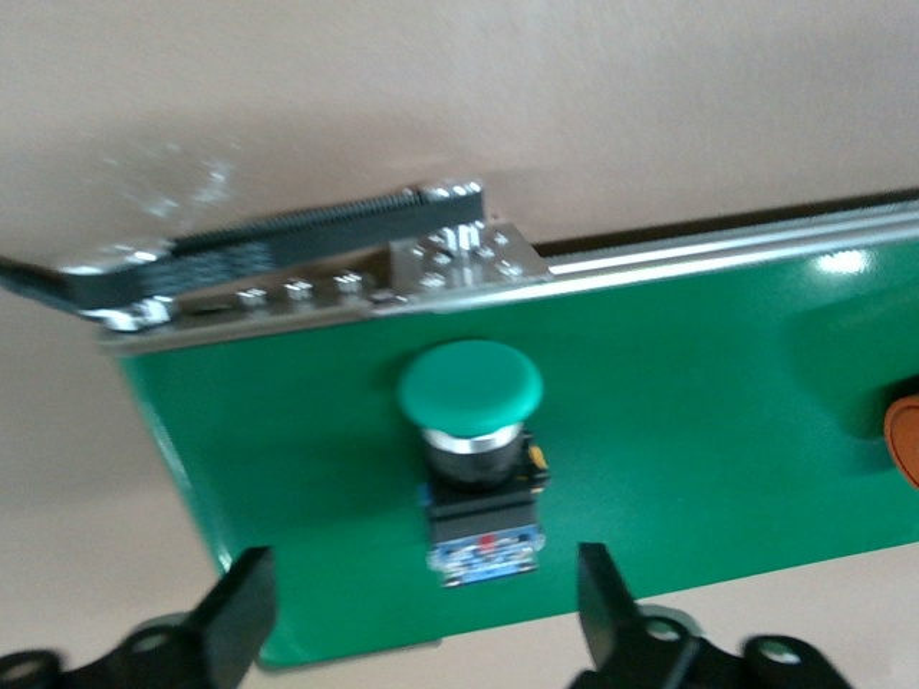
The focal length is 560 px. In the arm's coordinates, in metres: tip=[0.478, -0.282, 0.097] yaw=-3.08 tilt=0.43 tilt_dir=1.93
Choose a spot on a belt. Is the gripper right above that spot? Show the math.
Belt: at (689, 416)
Where the gripper would land: (423, 506)
Error right in the image ≈ 0.095 m
Error up in the image ≈ 0.018 m
Image right, in the arm's axes = (cos(yaw), sin(yaw)) = (cos(-3.08), sin(-3.08)) = (-0.998, -0.062)
Image up, in the arm's axes = (-sin(yaw), cos(yaw)) = (0.062, -0.998)
Move = error right × image right + error up × image up = 0.095 × (-0.998, -0.062) + 0.018 × (0.062, -0.998) = (-0.094, -0.024) m
New position = tip + move = (0.478, -0.282) + (-0.094, -0.024) = (0.384, -0.306) m
Distance to move = √((-0.094)² + (-0.024)²) = 0.097 m
Lined up (within 0.02 m)? 0.097 ≥ 0.02, so no
